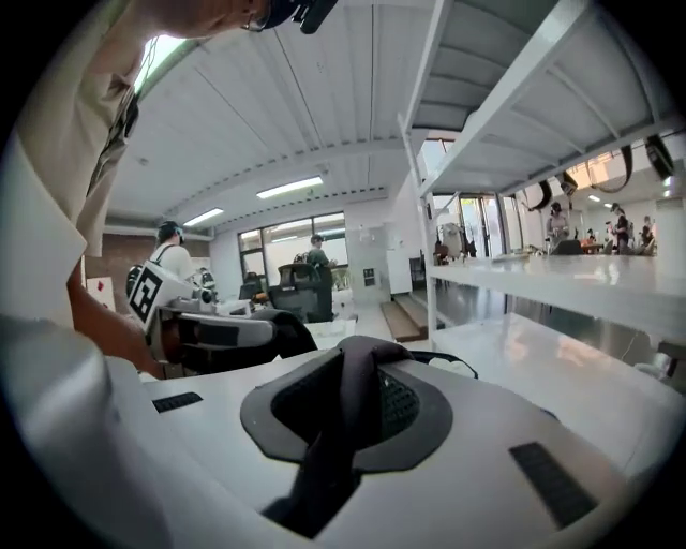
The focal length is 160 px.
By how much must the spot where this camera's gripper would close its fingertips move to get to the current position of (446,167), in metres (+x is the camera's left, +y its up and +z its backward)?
(-0.377, 0.455, -0.386)

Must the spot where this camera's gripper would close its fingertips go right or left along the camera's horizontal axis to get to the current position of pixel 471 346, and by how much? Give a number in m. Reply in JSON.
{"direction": "right", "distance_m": 0.585}

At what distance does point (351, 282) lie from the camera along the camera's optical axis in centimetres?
401.4

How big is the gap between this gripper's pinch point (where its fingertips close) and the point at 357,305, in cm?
398.9

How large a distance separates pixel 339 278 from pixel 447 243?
3.165 metres

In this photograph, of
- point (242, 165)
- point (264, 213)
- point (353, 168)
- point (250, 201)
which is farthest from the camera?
point (264, 213)

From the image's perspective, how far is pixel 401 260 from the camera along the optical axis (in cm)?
381.0

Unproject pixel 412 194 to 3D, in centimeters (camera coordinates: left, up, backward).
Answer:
(-176.7, 220.6, -406.9)

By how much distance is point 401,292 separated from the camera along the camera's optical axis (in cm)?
385.5

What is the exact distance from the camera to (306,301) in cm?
107.5

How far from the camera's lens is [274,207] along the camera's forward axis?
4.367m

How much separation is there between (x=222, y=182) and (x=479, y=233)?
6806 millimetres

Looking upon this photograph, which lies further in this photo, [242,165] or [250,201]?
[250,201]

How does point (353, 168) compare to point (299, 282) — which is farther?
point (353, 168)

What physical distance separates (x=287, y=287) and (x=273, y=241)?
4367 millimetres

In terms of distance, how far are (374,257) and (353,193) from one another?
6.328ft

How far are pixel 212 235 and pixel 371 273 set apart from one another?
5158mm

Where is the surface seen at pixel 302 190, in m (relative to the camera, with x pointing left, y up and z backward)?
(1.123, 2.054, -3.637)

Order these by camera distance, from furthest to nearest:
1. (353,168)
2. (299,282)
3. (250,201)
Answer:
(250,201)
(353,168)
(299,282)

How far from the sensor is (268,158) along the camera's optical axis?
2.157 metres

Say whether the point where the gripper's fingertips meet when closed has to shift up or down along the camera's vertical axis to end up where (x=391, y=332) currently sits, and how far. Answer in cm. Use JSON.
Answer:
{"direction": "down", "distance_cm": 81.7}

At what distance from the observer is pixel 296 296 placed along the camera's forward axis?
107.1 centimetres

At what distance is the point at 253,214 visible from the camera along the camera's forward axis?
451.1cm

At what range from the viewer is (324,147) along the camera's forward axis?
2178 millimetres

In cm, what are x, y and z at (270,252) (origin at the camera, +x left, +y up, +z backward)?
(246.0, 67.5, -479.6)

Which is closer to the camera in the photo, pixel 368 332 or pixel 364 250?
pixel 368 332

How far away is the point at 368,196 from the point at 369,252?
1.610 metres
